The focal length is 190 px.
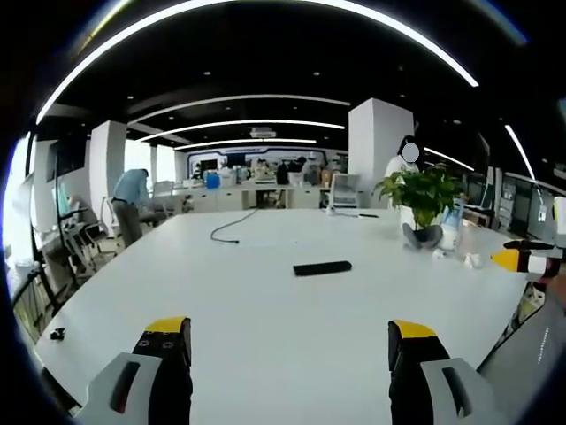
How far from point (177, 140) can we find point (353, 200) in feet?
17.255

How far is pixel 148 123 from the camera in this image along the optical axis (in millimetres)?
3125

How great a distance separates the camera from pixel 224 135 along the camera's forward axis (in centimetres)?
476.2

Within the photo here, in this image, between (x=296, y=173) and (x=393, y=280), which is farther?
(x=296, y=173)

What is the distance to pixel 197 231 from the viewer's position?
755 millimetres

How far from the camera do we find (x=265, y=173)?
4.471 meters

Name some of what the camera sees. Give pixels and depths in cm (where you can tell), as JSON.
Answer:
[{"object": "black remote control", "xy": [322, 267], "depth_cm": 46.1}, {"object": "white table", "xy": [265, 336], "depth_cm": 25.7}, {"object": "potted plant", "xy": [421, 205], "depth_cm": 60.3}, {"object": "cable", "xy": [230, 224]}]

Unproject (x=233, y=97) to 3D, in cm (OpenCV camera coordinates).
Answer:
(-121.5, -266.7, 301.2)

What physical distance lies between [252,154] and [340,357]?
545.7 cm

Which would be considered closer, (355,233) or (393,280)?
(393,280)

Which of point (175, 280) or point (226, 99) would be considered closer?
point (175, 280)

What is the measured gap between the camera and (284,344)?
24.2 cm

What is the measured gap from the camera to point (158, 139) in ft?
13.577

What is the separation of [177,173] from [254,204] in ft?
8.767

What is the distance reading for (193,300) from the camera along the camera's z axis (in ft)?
1.062

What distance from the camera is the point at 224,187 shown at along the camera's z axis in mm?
3289

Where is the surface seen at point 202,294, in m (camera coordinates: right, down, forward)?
(-0.194, 0.141, 0.348)

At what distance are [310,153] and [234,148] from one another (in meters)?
2.237
